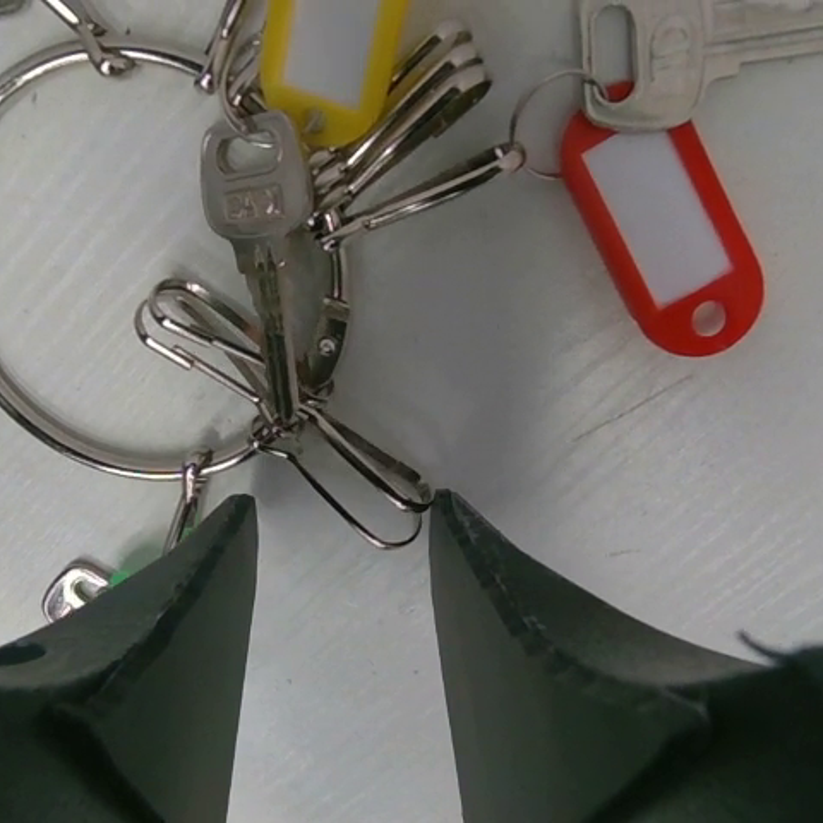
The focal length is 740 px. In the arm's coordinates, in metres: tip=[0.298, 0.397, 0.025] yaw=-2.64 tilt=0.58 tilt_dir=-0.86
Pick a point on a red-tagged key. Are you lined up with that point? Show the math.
Red-tagged key: pixel (642, 179)
Spot straight below the gripper: (343, 500)
Offset right in the picture ≈ 0.052 m
Offset up in the picture ≈ 0.062 m
Picture right, in the arm's axes = (cos(yaw), sin(yaw)) = (cos(-2.64), sin(-2.64)) = (-0.877, -0.481)
Picture up, in the arm's axes = (-sin(yaw), cos(yaw)) = (0.481, -0.877)
Move = offset right × picture right + offset up × picture up = 0.052 × (-0.877, -0.481) + 0.062 × (0.481, -0.877) = (-0.016, -0.079) m
Goal = tip + move = (0.298, 0.397) + (-0.016, -0.079) = (0.282, 0.318) m
Distance to move = √((-0.016)² + (-0.079)²) = 0.081 m
Lined up (within 0.02 m)? 0.081 ≥ 0.02, so no
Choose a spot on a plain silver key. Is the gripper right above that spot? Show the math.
Plain silver key: pixel (696, 35)
Spot straight below the gripper: (343, 500)
Offset right in the picture ≈ 0.058 m
Offset up in the picture ≈ 0.085 m
Picture right, in the arm's axes = (cos(yaw), sin(yaw)) = (cos(-2.64), sin(-2.64)) = (-0.877, -0.481)
Picture up, in the arm's axes = (-sin(yaw), cos(yaw)) = (0.481, -0.877)
Move = offset right × picture right + offset up × picture up = 0.058 × (-0.877, -0.481) + 0.085 × (0.481, -0.877) = (-0.010, -0.102) m
Goal = tip + move = (0.298, 0.397) + (-0.010, -0.102) = (0.288, 0.295) m
Distance to move = √((-0.010)² + (-0.102)²) = 0.102 m
Lined up (within 0.02 m)? 0.102 ≥ 0.02, so no
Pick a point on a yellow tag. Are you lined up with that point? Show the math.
Yellow tag: pixel (333, 38)
Spot straight below the gripper: (343, 500)
Offset right in the picture ≈ 0.001 m
Offset up in the picture ≈ 0.084 m
Picture right, in the arm's axes = (cos(yaw), sin(yaw)) = (cos(-2.64), sin(-2.64)) = (-0.877, -0.481)
Picture up, in the arm's axes = (-sin(yaw), cos(yaw)) = (0.481, -0.877)
Move = offset right × picture right + offset up × picture up = 0.001 × (-0.877, -0.481) + 0.084 × (0.481, -0.877) = (0.040, -0.074) m
Goal = tip + move = (0.298, 0.397) + (0.040, -0.074) = (0.338, 0.323) m
Distance to move = √(0.040² + (-0.074)²) = 0.084 m
Lined up (within 0.02 m)? 0.084 ≥ 0.02, so no
